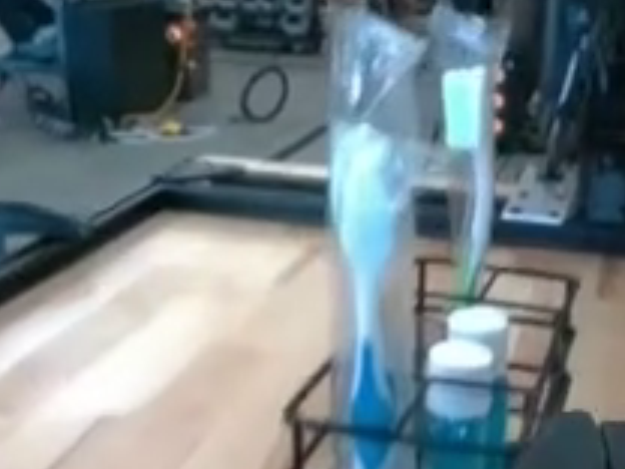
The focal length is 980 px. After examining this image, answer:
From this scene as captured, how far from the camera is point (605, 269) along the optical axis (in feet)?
2.198

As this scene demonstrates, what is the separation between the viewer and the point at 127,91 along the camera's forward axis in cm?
374.1

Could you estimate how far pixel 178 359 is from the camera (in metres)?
0.545

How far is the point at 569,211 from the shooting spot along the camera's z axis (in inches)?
28.18

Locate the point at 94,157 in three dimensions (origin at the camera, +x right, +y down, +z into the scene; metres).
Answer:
(-0.722, -0.257, 3.579)

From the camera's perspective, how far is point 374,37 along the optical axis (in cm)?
24.8

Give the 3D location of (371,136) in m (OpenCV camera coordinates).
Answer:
(0.015, -0.023, 0.239)

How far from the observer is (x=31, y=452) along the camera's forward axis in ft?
1.505

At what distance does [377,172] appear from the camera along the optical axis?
23.6 centimetres

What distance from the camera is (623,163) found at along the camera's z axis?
0.700m

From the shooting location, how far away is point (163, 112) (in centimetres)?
388.5

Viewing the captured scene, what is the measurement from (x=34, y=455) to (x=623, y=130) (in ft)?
1.493

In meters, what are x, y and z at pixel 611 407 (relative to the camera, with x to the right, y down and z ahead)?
(0.154, 0.089, 0.481)

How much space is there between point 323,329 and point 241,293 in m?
0.074
